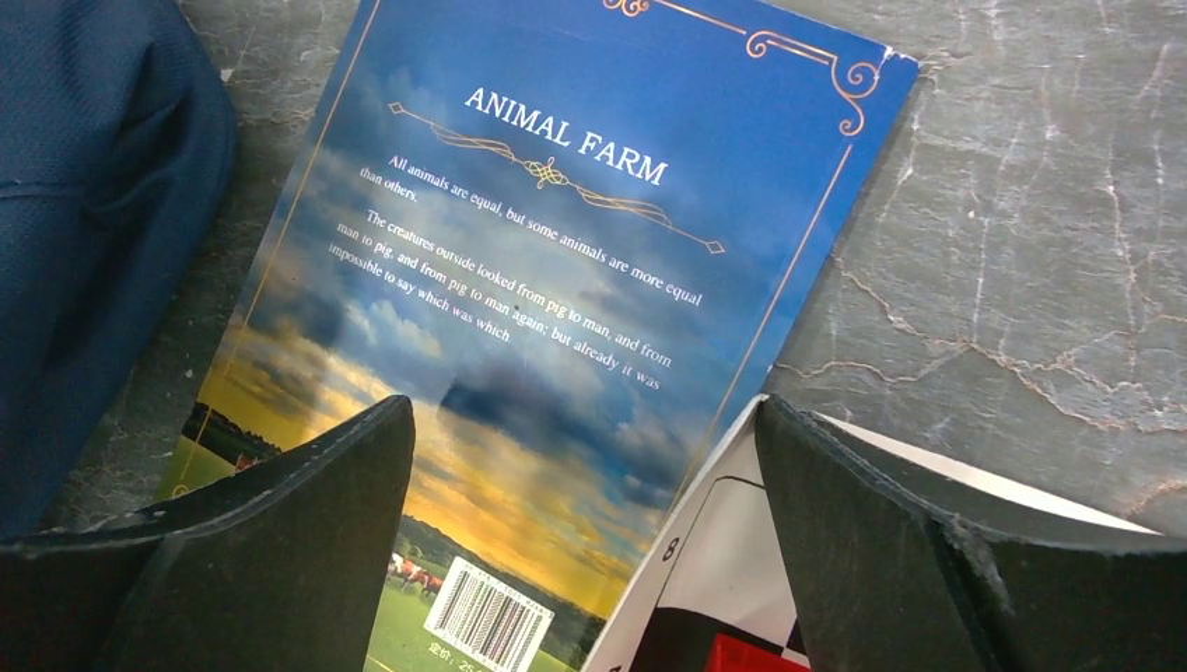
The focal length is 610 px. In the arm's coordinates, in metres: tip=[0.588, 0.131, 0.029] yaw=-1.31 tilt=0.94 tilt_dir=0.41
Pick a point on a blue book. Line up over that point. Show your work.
Blue book: at (583, 168)
Going straight down, the gripper lands at: (593, 402)
Gap right in the picture: about -0.002 m
Gap up in the picture: about 0.063 m
Picture right, in the arm's axes = (cos(yaw), sin(yaw)) = (cos(-1.31), sin(-1.31)) = (0.258, -0.966)
Picture up, in the arm's axes = (-sin(yaw), cos(yaw)) = (0.966, 0.258)
Move = gap right * picture right + gap up * picture up = -0.002 * (0.258, -0.966) + 0.063 * (0.966, 0.258) = (0.060, 0.018) m
Goal = tip + move = (0.588, 0.131) + (0.060, 0.018) = (0.648, 0.149) m
Length of the move = sqrt(0.060^2 + 0.018^2) = 0.063 m
Lined up before the move (within 0.02 m)? 0.063 >= 0.02, so no
